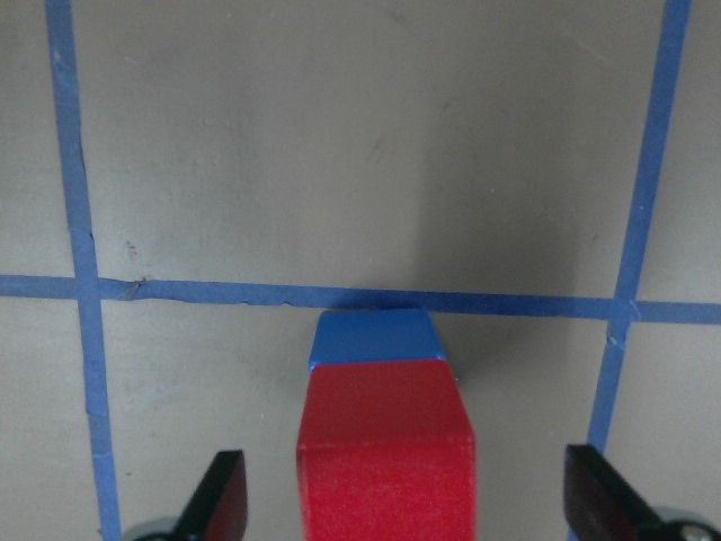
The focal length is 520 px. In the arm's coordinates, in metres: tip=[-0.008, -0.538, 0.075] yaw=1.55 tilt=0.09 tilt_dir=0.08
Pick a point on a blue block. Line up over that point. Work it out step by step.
Blue block: at (374, 336)
Going straight down, the gripper lands at: (401, 459)
Error right in the image: about -0.006 m
Error up in the image: about 0.022 m
Image right, in the arm's axes = (cos(yaw), sin(yaw)) = (cos(1.55), sin(1.55)) = (0.021, 1.000)
Image up, in the arm's axes = (-sin(yaw), cos(yaw)) = (-1.000, 0.021)
Move = error right * image right + error up * image up = -0.006 * (0.021, 1.000) + 0.022 * (-1.000, 0.021) = (-0.022, -0.006) m
Goal = tip + move = (-0.008, -0.538) + (-0.022, -0.006) = (-0.030, -0.544) m
Length of the move = sqrt((-0.022)^2 + (-0.006)^2) = 0.023 m
Already lined up (within 0.02 m)? 0.023 >= 0.02, so no
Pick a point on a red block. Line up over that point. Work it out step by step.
Red block: at (385, 452)
Going straight down, the gripper lands at: (401, 459)
Error right in the image: about -0.005 m
Error up in the image: about 0.012 m
Image right, in the arm's axes = (cos(yaw), sin(yaw)) = (cos(1.55), sin(1.55)) = (0.021, 1.000)
Image up, in the arm's axes = (-sin(yaw), cos(yaw)) = (-1.000, 0.021)
Move = error right * image right + error up * image up = -0.005 * (0.021, 1.000) + 0.012 * (-1.000, 0.021) = (-0.012, -0.005) m
Goal = tip + move = (-0.008, -0.538) + (-0.012, -0.005) = (-0.020, -0.543) m
Length of the move = sqrt((-0.012)^2 + (-0.005)^2) = 0.013 m
Already lined up (within 0.02 m)? 0.013 < 0.02, so yes
